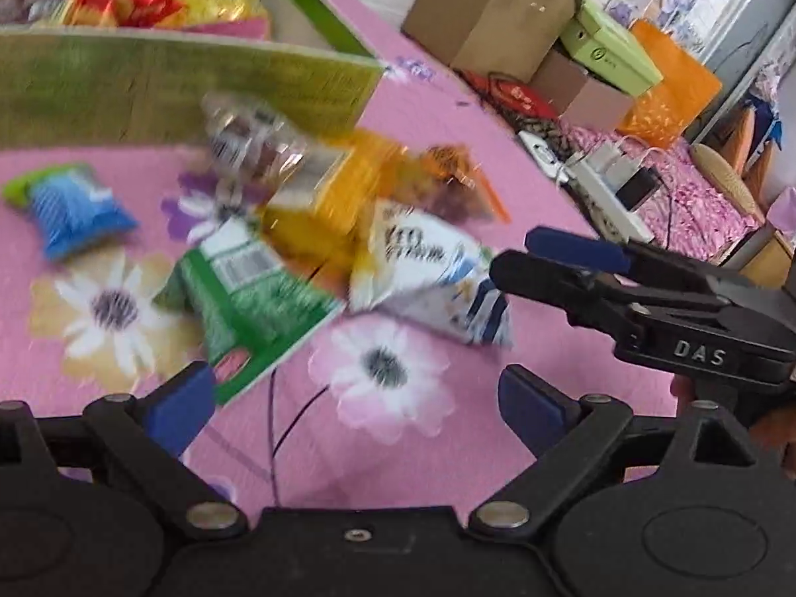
Q1. In Hebrew reading order, which of the white cartoon packet located at <426, 265> or the blue packet located at <79, 212> would be read first? Format: JSON
A1. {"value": "the white cartoon packet"}

Q2. To line the green packet located at <247, 305> up vertically with the white cartoon packet located at <426, 265> in the picture, must the green packet located at <247, 305> slide to the right? Format: JSON
A2. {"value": "yes"}

Q3. A person facing toward the camera: which side of the green packet located at <247, 305> is the blue packet located at <79, 212> on for them, right or left? Format: JSON
A3. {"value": "right"}

